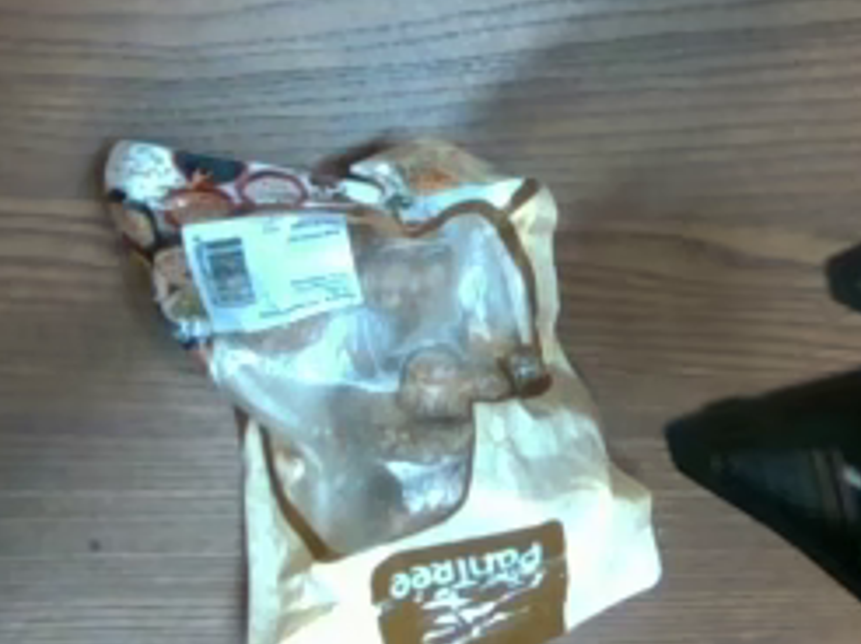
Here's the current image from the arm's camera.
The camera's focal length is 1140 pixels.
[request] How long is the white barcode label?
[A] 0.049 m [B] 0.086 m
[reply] [A]
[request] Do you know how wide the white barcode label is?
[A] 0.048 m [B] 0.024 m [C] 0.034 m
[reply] [C]
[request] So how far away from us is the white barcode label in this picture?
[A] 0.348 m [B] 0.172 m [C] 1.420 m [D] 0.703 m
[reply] [A]
